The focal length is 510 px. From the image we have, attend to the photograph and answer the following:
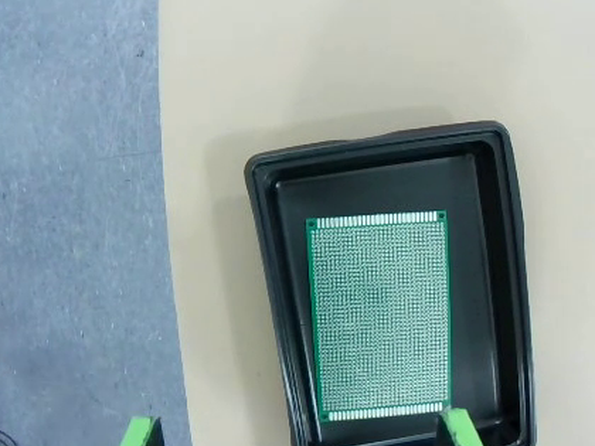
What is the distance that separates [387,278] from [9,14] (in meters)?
1.366

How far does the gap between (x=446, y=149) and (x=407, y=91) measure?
0.042 metres

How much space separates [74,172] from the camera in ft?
3.862

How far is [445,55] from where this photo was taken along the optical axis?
27.9 centimetres

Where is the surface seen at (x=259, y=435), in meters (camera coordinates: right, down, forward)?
(-0.023, 0.128, 0.289)

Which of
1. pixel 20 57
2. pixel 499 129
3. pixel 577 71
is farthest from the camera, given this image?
pixel 20 57

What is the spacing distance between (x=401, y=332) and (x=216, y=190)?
0.133 m

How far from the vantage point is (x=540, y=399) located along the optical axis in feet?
0.930

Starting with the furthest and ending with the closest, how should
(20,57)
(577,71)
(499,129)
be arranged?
1. (20,57)
2. (577,71)
3. (499,129)

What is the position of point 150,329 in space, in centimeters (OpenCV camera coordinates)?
(-35.6, 25.3, 118.4)

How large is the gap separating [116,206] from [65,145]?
0.211 m

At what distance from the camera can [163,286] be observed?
117.9 centimetres

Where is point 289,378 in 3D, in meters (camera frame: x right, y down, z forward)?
(-0.004, 0.082, 0.260)

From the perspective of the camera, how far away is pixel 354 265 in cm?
28.2

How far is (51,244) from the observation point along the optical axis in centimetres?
118.8

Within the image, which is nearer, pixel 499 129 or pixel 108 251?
pixel 499 129

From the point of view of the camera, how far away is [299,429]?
0.261 meters

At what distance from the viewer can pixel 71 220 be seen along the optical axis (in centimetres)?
118.2

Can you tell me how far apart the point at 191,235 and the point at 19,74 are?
1.185 meters

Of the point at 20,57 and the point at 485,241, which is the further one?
the point at 20,57

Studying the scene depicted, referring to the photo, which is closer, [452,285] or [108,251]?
[452,285]

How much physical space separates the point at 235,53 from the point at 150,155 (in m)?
0.939

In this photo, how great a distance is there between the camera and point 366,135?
11.10 inches
